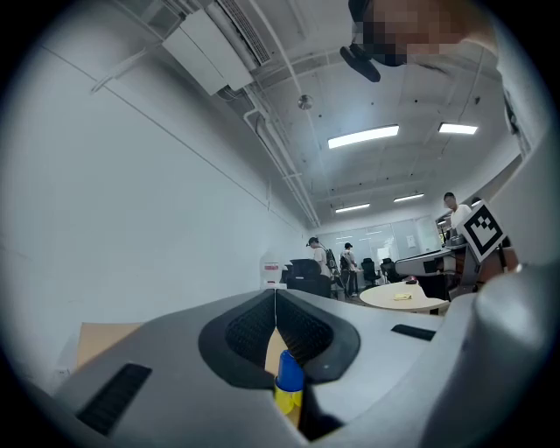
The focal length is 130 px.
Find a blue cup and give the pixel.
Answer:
[290, 369]

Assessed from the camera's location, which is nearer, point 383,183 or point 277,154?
point 277,154

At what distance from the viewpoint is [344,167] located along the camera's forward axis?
359.0 centimetres

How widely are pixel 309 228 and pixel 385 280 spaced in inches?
143.31

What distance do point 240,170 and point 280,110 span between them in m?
1.461

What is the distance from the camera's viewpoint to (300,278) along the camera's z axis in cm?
116.4

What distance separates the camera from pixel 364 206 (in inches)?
164.39

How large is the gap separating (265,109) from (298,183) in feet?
5.157

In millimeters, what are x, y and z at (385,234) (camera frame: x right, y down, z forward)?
(4313, 433, 4397)

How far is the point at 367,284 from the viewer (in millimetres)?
4112

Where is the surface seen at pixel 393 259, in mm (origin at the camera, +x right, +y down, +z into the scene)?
(4457, 1363, 4020)

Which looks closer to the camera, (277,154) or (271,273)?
(271,273)

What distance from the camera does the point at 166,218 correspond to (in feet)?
2.560

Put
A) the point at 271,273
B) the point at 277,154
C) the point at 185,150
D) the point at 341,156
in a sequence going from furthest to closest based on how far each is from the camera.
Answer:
the point at 341,156 → the point at 277,154 → the point at 271,273 → the point at 185,150

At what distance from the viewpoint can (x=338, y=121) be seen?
2156 mm

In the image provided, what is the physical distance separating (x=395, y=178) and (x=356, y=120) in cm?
340.1

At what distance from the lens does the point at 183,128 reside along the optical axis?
36.93 inches

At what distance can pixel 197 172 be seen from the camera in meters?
1.091
